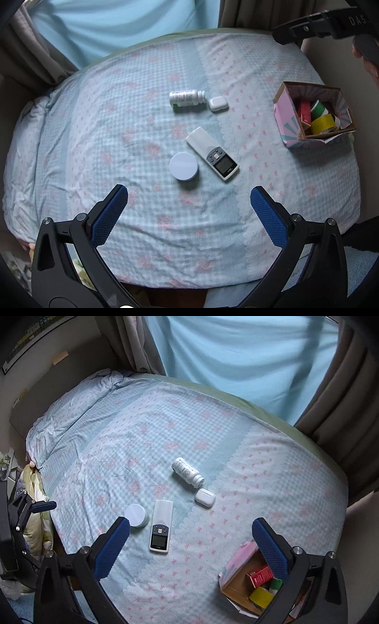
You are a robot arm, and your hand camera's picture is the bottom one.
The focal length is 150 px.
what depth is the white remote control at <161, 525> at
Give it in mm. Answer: ~399 mm
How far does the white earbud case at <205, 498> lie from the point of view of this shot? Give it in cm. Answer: ~42.1 cm
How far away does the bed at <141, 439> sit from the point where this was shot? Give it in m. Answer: ~0.553 m
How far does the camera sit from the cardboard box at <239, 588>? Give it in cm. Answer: ~30.2 cm
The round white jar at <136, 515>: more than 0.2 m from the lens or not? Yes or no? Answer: yes
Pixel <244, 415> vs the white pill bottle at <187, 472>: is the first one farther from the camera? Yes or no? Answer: yes
